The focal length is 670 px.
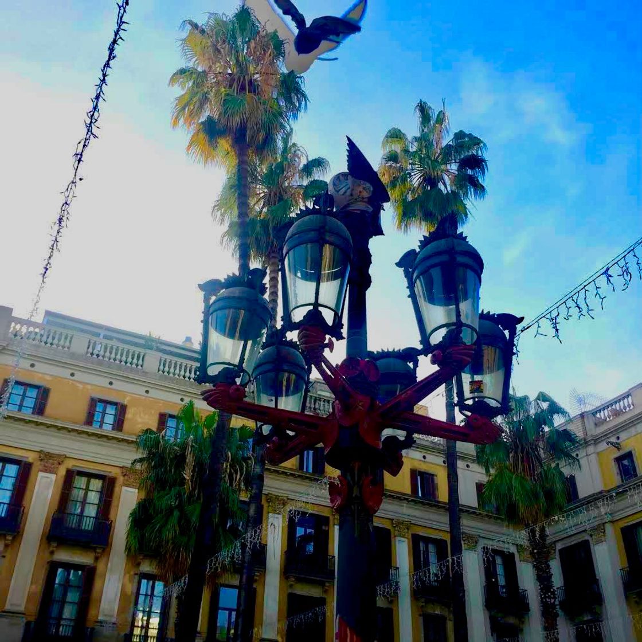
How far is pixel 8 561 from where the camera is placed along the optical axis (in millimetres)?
21188

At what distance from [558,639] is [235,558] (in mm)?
10993

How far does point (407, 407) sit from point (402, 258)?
172cm

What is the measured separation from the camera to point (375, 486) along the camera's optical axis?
15.3 feet

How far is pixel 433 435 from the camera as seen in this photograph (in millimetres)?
5375

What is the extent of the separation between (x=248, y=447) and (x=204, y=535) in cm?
630

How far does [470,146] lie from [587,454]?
15898 mm

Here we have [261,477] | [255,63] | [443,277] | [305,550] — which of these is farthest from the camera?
[305,550]

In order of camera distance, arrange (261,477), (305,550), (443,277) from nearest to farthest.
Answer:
(443,277), (261,477), (305,550)

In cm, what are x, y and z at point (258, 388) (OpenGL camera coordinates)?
(-57, -61, -609)

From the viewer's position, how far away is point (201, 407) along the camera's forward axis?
27188mm

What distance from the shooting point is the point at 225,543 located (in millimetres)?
17641

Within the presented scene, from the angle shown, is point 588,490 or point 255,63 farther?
point 588,490

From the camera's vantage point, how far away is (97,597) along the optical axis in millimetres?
21875

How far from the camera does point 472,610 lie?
28453mm

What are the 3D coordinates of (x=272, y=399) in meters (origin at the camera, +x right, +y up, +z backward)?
(-0.43, -0.70, -6.02)

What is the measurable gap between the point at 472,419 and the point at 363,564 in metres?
1.52

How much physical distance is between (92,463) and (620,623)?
2174 cm

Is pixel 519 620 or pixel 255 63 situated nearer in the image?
pixel 255 63

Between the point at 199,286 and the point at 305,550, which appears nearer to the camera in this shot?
the point at 199,286

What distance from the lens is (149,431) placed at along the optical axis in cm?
2009

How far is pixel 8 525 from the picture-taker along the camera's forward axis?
70.2ft

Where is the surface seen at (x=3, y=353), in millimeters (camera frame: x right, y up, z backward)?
(-11354, -1157, -23938)
